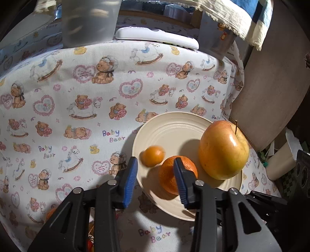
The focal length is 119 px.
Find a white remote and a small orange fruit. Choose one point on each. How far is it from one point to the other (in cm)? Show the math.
White remote: at (157, 37), depth ≈ 13.6 cm
Small orange fruit: at (152, 156), depth ≈ 15.7 cm
Difference in the image plane ≈ 17.2 cm
Depth difference = 15.7 − 13.6 = 2.1 cm
Distance = √(difference in the image plane² + depth difference²) = √(17.2² + 2.1²) = 17.3 cm
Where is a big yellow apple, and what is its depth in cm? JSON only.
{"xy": [223, 151], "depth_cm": 13.1}
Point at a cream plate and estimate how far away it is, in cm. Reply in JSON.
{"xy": [174, 128], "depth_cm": 22.3}
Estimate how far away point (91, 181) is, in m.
0.139
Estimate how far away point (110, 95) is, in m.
0.156
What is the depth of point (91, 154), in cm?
16.8
